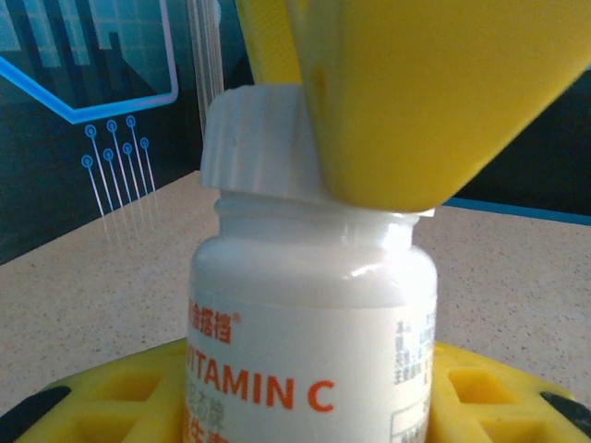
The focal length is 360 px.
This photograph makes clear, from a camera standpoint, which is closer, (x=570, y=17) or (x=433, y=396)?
(x=570, y=17)

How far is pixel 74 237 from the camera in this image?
0.483m

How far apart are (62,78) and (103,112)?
6.9cm

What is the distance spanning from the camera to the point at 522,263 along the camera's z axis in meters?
0.413

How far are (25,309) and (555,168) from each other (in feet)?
2.310

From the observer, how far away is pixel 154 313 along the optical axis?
34.4 centimetres

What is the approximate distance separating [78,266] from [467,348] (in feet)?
1.384

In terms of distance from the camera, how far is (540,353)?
0.957 feet

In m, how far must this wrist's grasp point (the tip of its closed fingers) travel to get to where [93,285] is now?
0.366

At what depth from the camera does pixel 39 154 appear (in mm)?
445

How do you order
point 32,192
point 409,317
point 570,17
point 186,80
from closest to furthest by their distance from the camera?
point 570,17, point 409,317, point 32,192, point 186,80

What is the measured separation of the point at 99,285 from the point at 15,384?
0.409ft

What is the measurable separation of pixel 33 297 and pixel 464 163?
1.458ft

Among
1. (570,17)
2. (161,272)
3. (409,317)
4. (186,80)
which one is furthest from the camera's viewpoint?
(186,80)

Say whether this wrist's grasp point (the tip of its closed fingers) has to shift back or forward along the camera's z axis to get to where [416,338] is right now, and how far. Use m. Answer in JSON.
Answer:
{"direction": "back", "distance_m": 0.039}

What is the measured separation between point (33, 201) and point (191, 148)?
0.314 meters

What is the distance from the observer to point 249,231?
0.053 metres

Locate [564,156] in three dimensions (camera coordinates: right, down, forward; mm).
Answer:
(398, -95, 525)

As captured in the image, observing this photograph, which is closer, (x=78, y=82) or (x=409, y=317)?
(x=409, y=317)

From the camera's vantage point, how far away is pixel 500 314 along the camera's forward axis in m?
0.336

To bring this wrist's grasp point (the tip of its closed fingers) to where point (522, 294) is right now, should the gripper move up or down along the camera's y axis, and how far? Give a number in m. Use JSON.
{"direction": "down", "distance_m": 0.041}

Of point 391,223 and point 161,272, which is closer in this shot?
point 391,223

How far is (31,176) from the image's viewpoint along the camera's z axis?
0.441m

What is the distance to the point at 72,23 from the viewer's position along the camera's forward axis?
1.499ft

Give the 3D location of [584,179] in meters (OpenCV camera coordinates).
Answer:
(0.429, -0.062, 0.527)

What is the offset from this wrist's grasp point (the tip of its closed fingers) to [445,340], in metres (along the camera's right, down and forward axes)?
(0.128, 0.068, 0.215)

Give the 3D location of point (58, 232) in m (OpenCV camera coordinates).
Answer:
(-0.321, 0.015, 0.482)
